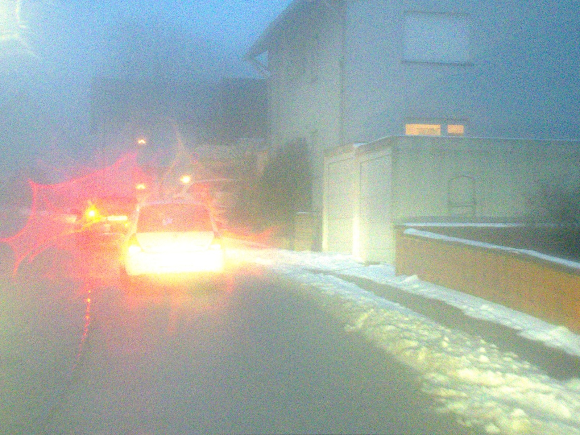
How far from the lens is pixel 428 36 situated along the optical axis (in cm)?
3187

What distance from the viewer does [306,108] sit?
38588 mm

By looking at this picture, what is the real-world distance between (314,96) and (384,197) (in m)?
12.6

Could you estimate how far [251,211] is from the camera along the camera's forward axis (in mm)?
38278

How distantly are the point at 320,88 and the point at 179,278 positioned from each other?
1836cm

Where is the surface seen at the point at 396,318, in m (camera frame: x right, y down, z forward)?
(1.16, 1.09, 13.54)

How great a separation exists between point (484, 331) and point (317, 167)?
19.2m

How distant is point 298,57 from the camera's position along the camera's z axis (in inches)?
1553

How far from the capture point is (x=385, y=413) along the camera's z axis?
8717 millimetres

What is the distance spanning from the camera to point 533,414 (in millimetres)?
8288

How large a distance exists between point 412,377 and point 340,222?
60.8 feet

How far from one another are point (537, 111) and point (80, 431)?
25592mm

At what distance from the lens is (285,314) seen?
15.2m

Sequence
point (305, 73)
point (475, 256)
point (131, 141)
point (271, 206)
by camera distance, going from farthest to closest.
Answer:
point (131, 141) > point (305, 73) > point (271, 206) > point (475, 256)

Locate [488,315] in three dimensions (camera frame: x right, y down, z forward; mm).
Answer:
(2303, 1128, 14393)

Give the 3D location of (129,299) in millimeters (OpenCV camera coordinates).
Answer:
(-2387, 1206, 18503)

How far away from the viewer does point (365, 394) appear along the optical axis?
9.43 metres

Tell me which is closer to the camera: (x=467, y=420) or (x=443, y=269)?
(x=467, y=420)

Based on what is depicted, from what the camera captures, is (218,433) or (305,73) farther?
(305,73)

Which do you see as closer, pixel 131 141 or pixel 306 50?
pixel 306 50

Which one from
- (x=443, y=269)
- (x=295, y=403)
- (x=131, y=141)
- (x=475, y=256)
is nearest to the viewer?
(x=295, y=403)

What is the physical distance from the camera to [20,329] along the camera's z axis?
14.2m

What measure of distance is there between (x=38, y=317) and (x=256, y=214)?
20229mm
